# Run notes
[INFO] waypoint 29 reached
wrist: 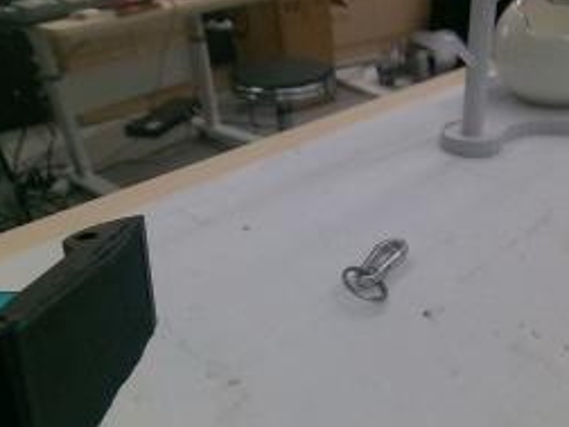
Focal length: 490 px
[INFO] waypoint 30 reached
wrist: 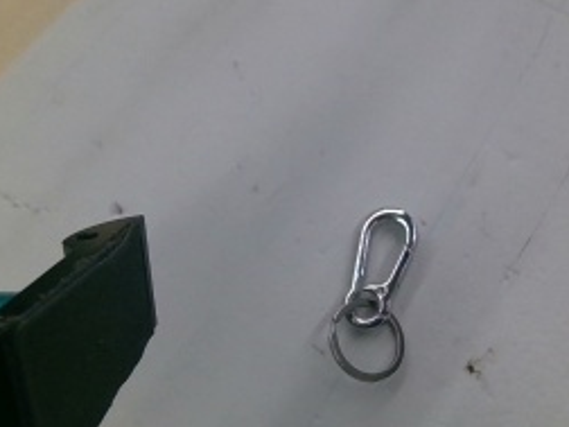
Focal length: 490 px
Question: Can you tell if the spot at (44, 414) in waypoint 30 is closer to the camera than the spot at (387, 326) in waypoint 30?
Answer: Yes

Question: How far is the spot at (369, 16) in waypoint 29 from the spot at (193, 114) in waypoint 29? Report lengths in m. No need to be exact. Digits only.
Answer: 1.4

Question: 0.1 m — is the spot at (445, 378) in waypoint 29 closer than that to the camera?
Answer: No

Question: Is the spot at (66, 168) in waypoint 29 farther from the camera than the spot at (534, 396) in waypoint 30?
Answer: Yes

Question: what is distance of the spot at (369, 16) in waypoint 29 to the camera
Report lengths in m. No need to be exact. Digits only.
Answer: 2.9

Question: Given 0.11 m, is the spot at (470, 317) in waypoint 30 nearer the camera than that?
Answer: No

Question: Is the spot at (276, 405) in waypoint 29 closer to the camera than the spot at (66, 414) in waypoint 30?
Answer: No

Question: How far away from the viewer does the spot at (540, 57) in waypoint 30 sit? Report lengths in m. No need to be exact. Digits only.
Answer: 0.2

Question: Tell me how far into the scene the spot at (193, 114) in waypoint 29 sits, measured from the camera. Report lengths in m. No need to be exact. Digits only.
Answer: 2.1

